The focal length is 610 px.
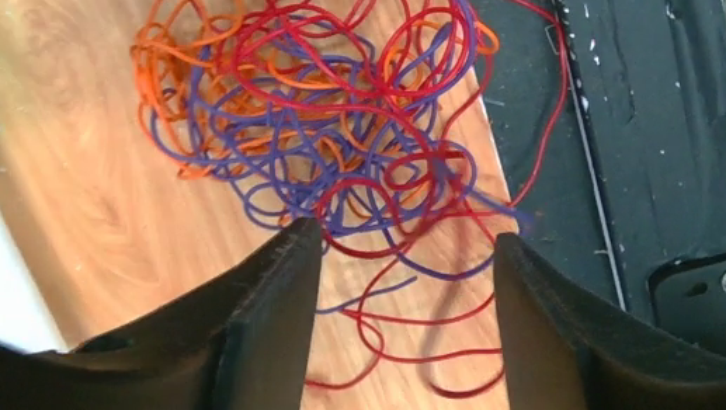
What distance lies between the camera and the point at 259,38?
236mm

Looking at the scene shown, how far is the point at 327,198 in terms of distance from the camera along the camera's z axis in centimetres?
26.4

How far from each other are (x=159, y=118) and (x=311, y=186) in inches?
2.68

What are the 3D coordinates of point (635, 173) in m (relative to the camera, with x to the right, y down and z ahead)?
(0.117, -0.013, 0.251)

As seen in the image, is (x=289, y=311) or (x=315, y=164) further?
(x=315, y=164)

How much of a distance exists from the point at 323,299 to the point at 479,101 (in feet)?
0.382

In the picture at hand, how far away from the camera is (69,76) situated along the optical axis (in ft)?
0.842

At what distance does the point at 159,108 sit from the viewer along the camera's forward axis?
0.248 metres

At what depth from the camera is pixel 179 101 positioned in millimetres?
250

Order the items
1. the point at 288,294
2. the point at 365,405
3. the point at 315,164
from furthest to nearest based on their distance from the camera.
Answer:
the point at 365,405, the point at 315,164, the point at 288,294

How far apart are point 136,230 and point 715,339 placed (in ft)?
0.882

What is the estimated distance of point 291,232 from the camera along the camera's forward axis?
137 mm

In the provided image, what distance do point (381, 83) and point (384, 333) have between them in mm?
121

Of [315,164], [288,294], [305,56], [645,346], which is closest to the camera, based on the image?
[645,346]

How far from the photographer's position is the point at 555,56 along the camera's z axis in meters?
0.241

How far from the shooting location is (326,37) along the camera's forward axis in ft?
0.785

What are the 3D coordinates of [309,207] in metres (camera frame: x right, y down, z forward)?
(-0.023, 0.001, 0.266)

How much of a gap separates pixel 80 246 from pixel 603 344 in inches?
10.39

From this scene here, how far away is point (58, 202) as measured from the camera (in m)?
0.280

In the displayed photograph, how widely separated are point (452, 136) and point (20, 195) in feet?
0.634

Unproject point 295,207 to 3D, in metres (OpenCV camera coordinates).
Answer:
(-0.028, 0.001, 0.264)

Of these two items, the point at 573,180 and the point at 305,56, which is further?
the point at 573,180
